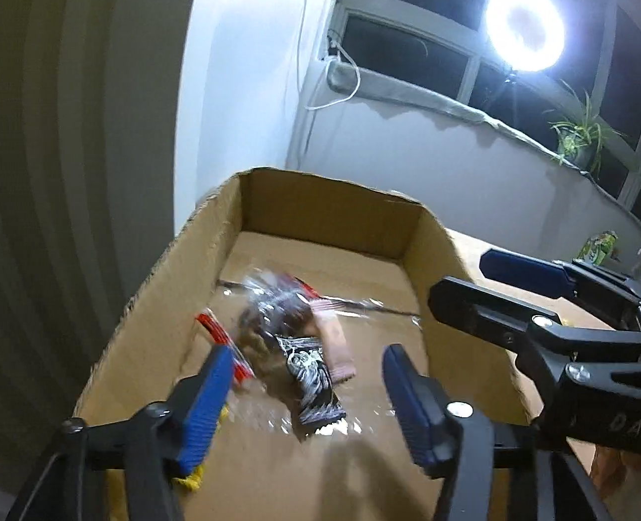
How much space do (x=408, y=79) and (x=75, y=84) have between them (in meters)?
1.561

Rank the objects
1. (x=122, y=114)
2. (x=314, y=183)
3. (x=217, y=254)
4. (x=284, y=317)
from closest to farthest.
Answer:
1. (x=122, y=114)
2. (x=284, y=317)
3. (x=217, y=254)
4. (x=314, y=183)

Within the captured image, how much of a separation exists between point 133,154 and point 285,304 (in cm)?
12.2

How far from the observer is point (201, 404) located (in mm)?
76

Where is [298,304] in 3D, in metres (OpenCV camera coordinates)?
(-0.013, 0.027, 0.186)

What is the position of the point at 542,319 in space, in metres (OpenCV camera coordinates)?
(0.075, 0.019, 0.082)

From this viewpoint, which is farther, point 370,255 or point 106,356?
point 370,255

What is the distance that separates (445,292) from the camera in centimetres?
11.5

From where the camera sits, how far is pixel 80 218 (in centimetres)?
15.2

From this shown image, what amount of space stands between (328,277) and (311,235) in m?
0.052

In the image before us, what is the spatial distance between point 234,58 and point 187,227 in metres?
0.124

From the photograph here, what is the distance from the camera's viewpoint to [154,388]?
11.8 cm

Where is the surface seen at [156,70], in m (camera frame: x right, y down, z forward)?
(-0.073, -0.087, 0.105)

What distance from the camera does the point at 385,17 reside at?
3.617 feet

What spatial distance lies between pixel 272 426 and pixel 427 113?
78.5 centimetres

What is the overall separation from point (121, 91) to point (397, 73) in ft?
5.037

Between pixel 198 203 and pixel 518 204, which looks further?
pixel 518 204

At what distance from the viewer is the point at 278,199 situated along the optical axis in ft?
0.888

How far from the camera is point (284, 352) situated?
0.535 feet

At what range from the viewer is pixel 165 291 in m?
0.135

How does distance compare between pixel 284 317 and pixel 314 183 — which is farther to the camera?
pixel 314 183

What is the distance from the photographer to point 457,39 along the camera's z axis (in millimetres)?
1121

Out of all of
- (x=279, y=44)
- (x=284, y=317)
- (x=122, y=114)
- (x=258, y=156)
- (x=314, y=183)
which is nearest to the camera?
(x=122, y=114)
